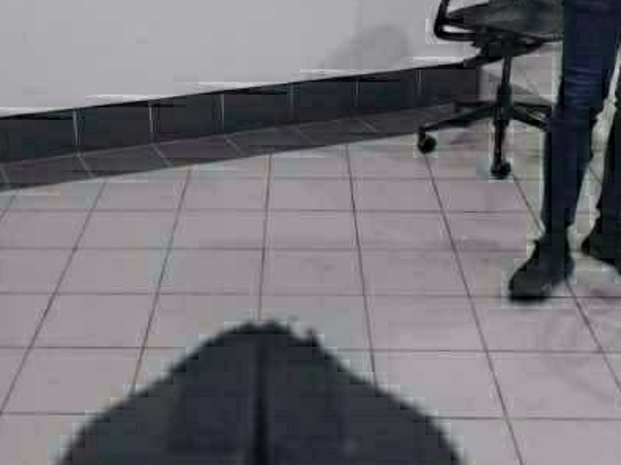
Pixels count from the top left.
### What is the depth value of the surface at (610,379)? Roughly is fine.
It's 225 centimeters away.

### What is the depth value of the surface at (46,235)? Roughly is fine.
It's 289 centimeters away.

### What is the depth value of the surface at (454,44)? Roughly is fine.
It's 374 centimeters away.

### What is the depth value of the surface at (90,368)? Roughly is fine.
It's 229 centimeters away.

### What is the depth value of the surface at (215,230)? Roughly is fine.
It's 291 centimeters away.

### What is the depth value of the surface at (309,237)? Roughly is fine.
It's 288 centimeters away.

